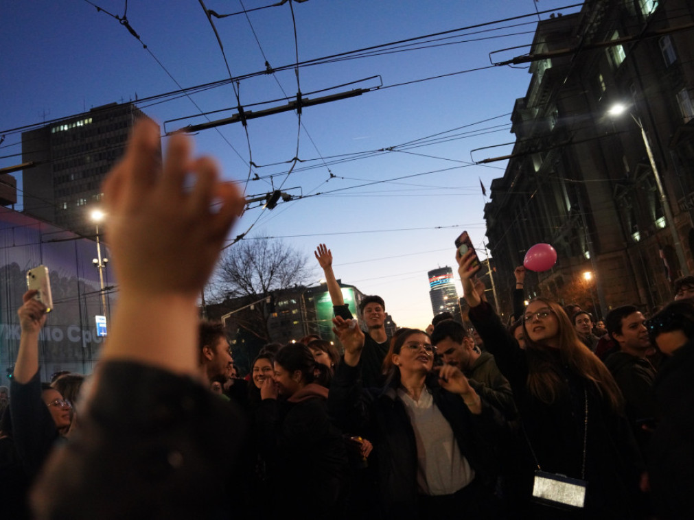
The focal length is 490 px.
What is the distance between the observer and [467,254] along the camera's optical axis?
3.44 metres

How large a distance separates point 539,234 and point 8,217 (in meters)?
56.0

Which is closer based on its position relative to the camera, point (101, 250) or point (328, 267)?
point (328, 267)

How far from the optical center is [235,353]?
5707cm

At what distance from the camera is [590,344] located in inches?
297

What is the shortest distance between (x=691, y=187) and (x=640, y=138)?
894 cm

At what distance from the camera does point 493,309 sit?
353 centimetres

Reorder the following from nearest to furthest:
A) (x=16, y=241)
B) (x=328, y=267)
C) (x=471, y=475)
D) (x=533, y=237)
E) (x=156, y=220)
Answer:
(x=156, y=220) < (x=471, y=475) < (x=328, y=267) < (x=16, y=241) < (x=533, y=237)

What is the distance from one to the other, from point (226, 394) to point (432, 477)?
180cm

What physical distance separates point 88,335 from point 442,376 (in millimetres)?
39557

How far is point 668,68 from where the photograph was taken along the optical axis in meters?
29.3

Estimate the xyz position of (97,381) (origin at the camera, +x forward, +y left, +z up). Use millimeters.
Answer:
(645, 332, -161)

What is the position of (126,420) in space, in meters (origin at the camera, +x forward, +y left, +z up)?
(0.62, 0.28, -0.21)

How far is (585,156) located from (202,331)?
4771 centimetres

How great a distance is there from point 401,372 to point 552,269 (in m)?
55.6

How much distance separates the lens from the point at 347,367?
3.49 metres

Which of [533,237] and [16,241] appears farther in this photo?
[533,237]

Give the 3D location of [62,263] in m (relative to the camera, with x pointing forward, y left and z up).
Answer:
(36.14, 21.15, -0.28)

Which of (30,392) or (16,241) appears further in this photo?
(16,241)

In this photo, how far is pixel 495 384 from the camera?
439 centimetres

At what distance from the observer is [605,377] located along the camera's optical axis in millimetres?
3614

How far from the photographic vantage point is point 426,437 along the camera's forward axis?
11.7ft

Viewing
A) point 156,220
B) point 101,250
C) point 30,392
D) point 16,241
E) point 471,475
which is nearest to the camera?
point 156,220
